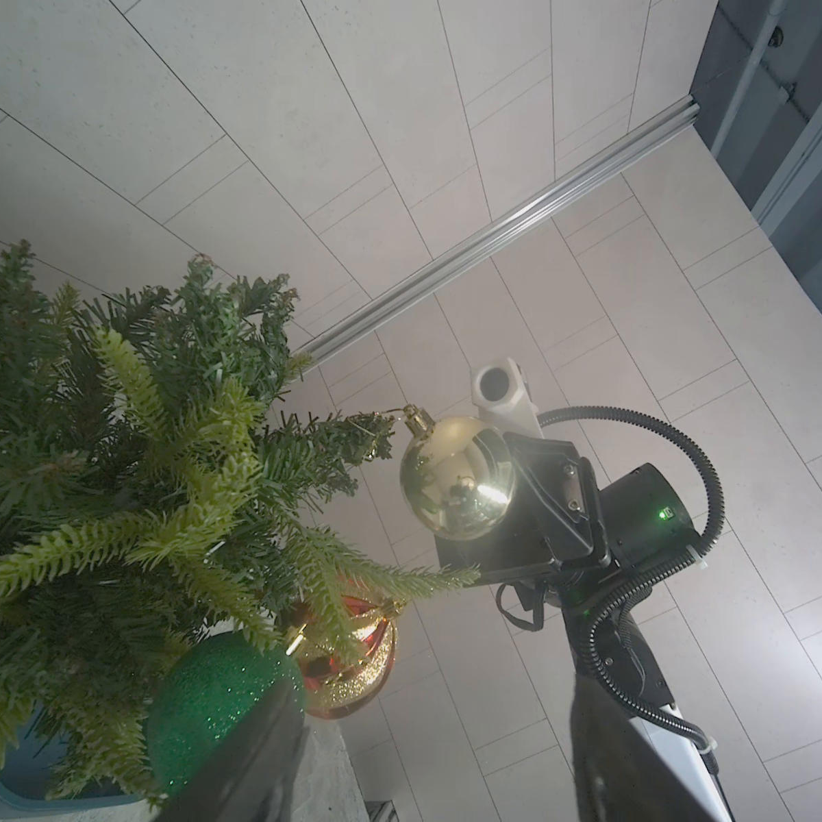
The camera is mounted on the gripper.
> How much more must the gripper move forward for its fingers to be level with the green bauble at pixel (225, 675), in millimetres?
44 mm
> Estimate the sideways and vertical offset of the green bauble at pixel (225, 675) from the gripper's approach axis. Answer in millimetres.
left by 74 mm and down by 55 mm
